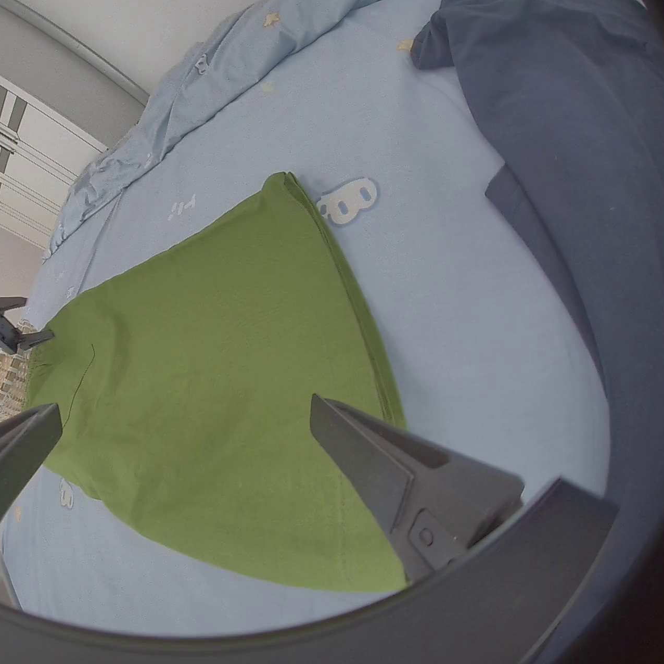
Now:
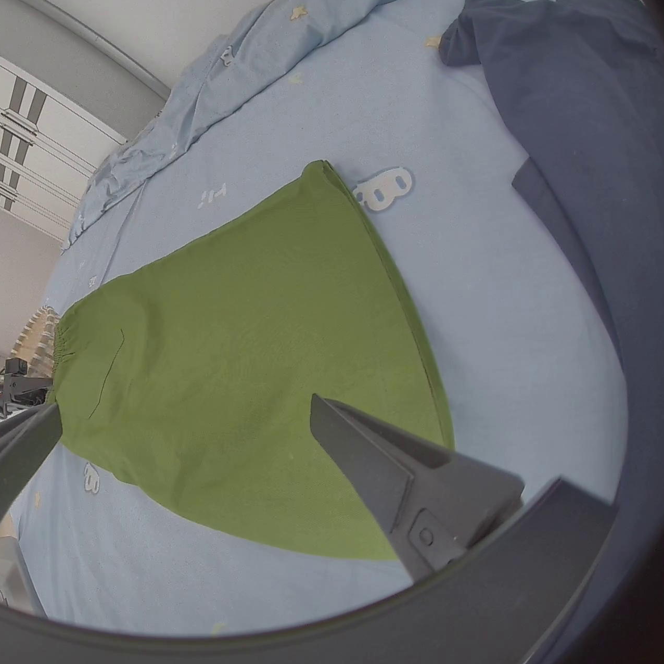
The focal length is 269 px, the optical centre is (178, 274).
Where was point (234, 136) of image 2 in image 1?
[206, 145]
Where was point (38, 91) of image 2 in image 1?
[18, 99]
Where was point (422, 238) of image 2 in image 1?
[386, 253]
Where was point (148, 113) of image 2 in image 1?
[129, 121]
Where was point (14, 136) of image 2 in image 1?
out of view
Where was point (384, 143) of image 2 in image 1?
[350, 152]
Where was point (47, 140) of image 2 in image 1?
[28, 148]
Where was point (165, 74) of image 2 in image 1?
[147, 81]
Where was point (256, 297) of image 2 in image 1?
[216, 314]
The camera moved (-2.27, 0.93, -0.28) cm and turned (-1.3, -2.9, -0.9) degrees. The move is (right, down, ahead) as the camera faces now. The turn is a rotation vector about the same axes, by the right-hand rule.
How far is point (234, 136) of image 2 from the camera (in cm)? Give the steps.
Same point in image 1: (206, 145)
Lens distortion: too large to triangulate
Estimated depth ≈ 41.0 cm
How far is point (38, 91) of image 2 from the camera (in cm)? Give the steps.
Same point in image 1: (18, 99)
Lens distortion: too large to triangulate
Estimated depth ≈ 107.0 cm
